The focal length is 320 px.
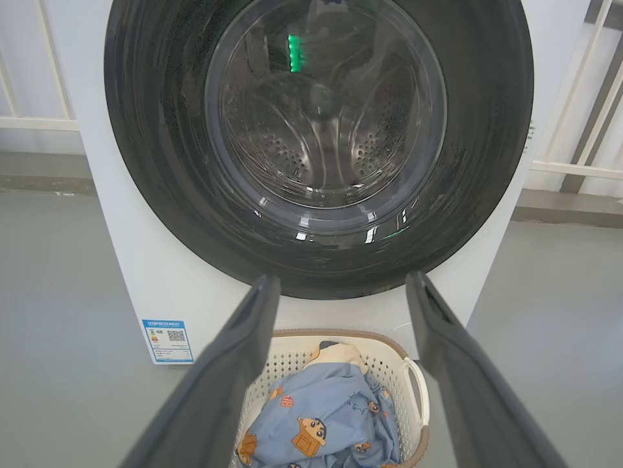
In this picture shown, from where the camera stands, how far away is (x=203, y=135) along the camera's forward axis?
0.398 metres

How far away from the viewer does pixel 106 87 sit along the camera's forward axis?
13.67 inches

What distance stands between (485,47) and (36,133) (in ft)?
5.154

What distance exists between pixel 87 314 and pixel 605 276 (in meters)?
1.421

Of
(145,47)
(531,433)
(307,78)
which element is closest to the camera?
(531,433)

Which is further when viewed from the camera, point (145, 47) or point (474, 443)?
point (145, 47)

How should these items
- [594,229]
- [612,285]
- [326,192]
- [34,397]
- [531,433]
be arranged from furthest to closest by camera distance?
[594,229] > [612,285] > [34,397] > [326,192] > [531,433]

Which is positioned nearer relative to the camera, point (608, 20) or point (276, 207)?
point (276, 207)

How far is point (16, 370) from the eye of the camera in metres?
0.612

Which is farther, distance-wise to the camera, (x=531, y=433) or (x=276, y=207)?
(x=276, y=207)

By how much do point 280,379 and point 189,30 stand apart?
19.02 inches

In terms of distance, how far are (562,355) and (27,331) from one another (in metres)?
1.128

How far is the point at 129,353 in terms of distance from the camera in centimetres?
64.8

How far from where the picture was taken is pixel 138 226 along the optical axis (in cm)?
45.7

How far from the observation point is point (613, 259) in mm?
986

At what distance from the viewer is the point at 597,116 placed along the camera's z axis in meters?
1.115

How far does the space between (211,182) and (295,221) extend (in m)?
0.121

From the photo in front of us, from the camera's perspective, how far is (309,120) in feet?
1.404

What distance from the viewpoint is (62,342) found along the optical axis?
668 millimetres

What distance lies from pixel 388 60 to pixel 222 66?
18.9cm

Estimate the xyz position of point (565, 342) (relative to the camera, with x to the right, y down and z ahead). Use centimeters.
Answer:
(59.3, 25.6, 67.6)

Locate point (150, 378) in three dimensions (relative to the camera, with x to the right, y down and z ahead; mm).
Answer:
(-283, 257, 603)

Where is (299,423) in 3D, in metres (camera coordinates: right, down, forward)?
(-0.016, 0.262, 0.448)
